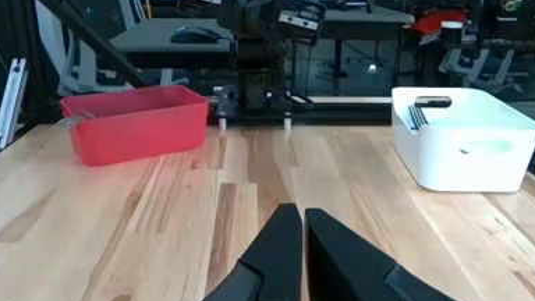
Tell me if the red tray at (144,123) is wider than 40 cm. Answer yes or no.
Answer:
No.
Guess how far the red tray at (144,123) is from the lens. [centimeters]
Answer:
Approx. 60.2 cm.
